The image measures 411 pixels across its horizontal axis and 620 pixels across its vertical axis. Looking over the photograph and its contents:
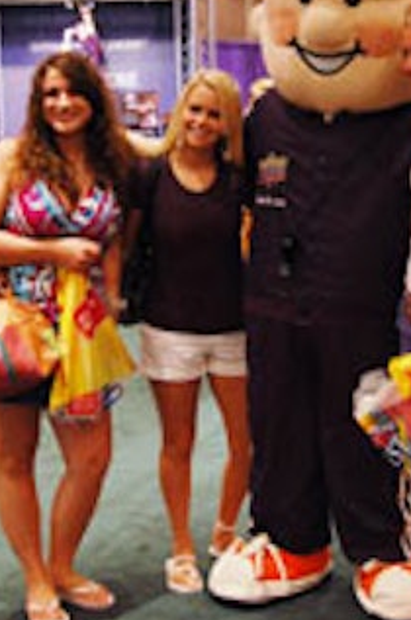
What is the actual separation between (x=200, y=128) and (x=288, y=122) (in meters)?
0.21

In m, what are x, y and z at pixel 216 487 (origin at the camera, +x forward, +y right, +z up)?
(3.45, 0.03, -0.54)

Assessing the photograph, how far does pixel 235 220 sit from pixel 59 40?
9258 mm

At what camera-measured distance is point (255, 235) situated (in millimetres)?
2613

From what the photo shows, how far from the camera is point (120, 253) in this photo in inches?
103

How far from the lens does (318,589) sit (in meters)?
2.73

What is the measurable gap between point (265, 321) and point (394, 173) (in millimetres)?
453

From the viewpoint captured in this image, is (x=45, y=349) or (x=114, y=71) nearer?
(x=45, y=349)

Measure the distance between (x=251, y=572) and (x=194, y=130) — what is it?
1038 millimetres

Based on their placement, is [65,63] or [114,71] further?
[114,71]

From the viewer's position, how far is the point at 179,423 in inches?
105

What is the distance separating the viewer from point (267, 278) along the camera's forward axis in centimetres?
257

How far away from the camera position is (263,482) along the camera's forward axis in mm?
2707

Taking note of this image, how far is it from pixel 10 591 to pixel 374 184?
1.31 meters

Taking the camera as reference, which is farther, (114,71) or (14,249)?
(114,71)

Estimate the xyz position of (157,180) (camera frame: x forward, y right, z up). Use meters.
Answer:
(2.61, -0.11, 0.30)

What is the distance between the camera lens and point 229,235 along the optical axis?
2604 mm

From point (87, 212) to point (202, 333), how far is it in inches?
16.5

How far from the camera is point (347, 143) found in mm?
2463

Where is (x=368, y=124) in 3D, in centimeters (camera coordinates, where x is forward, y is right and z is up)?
(246, 37, 42)

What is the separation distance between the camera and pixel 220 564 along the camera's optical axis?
2701 millimetres
